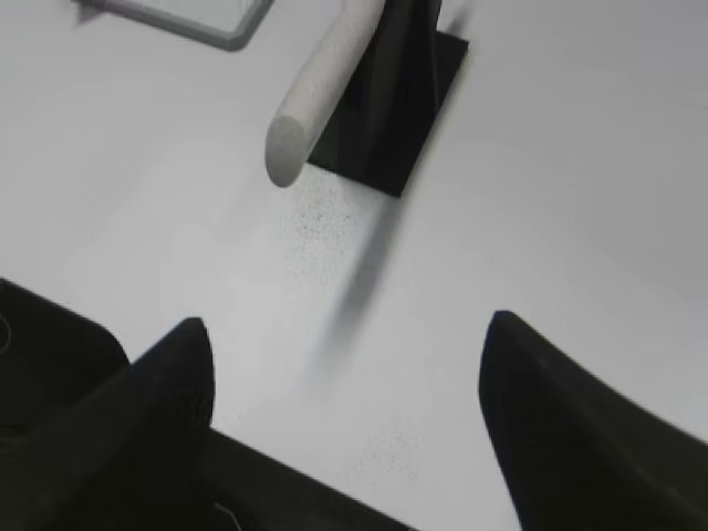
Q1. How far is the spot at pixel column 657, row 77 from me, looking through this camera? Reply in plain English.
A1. The spot at pixel column 657, row 77 sits about 44 centimetres away.

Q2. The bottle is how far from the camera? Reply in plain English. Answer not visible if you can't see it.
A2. not visible

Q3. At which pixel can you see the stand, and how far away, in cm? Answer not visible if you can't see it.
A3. column 399, row 100, 40 centimetres

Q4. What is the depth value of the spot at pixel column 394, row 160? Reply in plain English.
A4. It's about 39 centimetres away.

